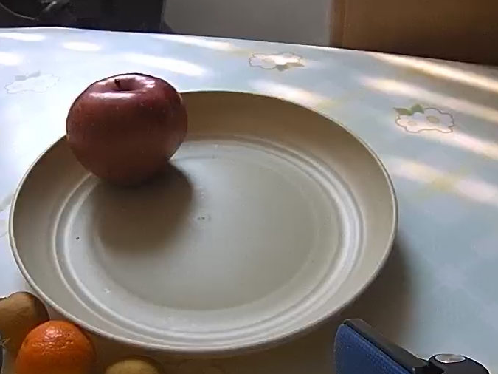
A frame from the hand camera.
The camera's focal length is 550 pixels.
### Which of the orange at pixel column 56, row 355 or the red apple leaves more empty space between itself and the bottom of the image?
the red apple

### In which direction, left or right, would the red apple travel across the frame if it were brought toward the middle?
right

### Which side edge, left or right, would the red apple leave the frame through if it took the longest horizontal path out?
right

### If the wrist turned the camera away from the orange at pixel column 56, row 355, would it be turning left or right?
right

